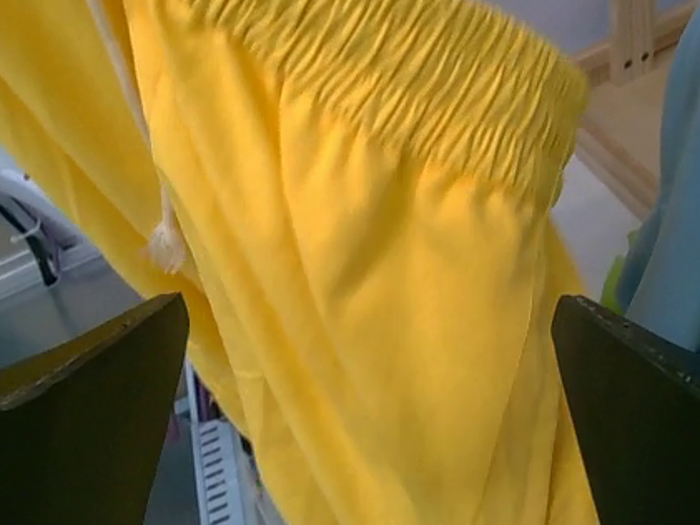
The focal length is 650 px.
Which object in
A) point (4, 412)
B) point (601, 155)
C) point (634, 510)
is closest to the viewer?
point (4, 412)

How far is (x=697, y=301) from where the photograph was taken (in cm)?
36.2

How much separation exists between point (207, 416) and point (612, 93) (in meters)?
0.557

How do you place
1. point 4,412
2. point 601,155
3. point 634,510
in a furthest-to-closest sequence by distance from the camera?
point 601,155, point 634,510, point 4,412

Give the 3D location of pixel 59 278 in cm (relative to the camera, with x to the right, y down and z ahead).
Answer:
(-34.8, 1.7, 78.8)

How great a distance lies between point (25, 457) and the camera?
87 millimetres

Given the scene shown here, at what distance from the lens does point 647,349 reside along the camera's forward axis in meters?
0.106

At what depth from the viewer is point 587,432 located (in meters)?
0.133

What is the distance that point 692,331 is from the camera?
38.0cm

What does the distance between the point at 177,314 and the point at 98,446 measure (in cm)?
3.9

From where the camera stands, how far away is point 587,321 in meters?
0.129

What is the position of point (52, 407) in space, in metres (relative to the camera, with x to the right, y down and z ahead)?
(-0.042, 0.020, 0.093)

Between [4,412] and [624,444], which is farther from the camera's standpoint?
[624,444]

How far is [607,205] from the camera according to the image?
2.058ft

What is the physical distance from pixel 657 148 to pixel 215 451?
0.526 meters

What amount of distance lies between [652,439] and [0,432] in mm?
94

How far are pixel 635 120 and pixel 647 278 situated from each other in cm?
37.7

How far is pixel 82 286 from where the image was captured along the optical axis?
0.767 meters

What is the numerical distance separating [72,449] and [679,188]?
1.018ft

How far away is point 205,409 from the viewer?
2.035 feet

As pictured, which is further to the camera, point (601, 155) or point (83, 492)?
point (601, 155)

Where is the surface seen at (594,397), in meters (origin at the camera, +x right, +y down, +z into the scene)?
(0.048, 0.026, 0.128)
